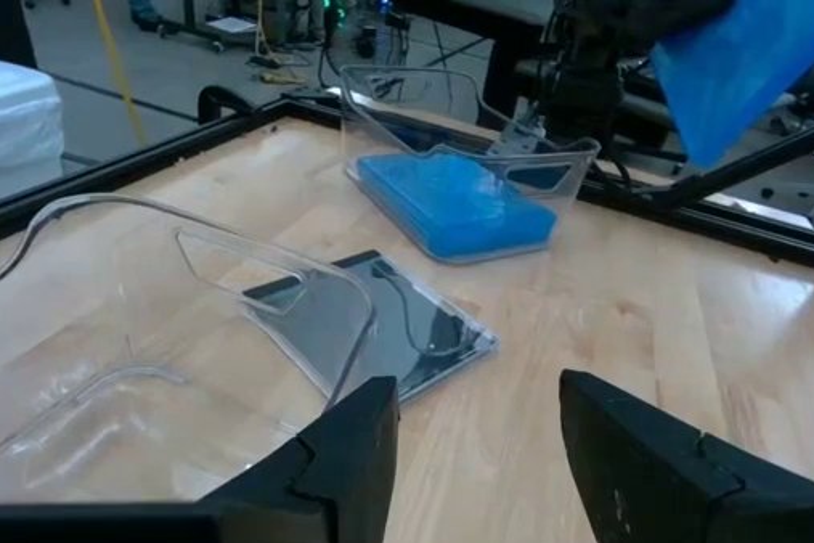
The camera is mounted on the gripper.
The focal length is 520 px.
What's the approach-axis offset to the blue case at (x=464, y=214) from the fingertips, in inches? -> About 15.5 in
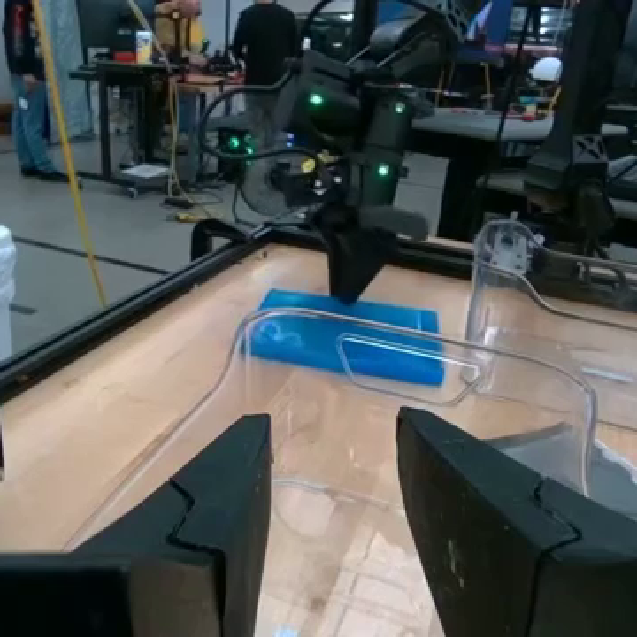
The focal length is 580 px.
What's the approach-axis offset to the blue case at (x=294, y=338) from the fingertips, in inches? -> About 14.6 in
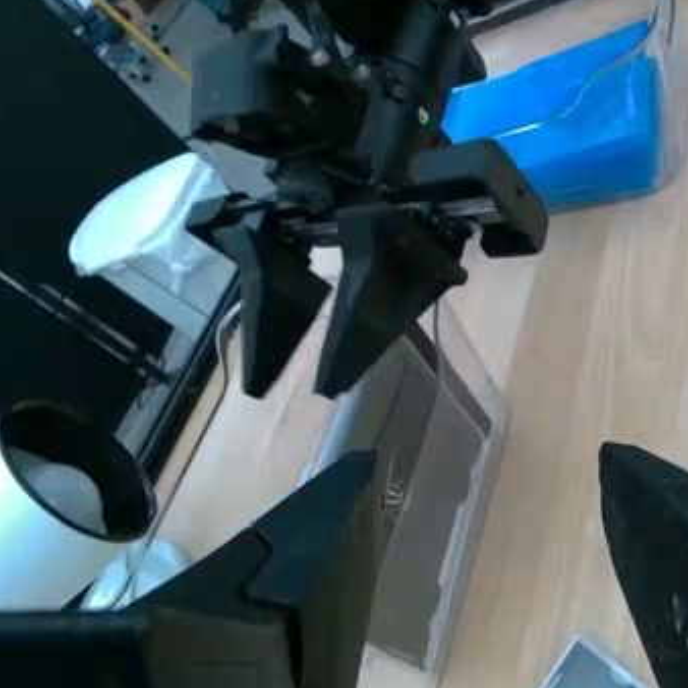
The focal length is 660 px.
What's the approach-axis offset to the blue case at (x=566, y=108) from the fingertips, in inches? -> About 16.0 in
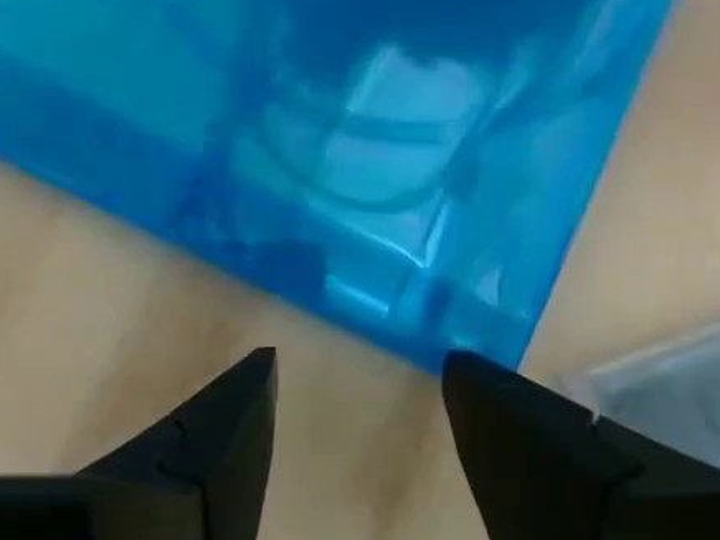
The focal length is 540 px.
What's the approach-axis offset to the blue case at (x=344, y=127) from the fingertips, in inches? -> About 1.0 in
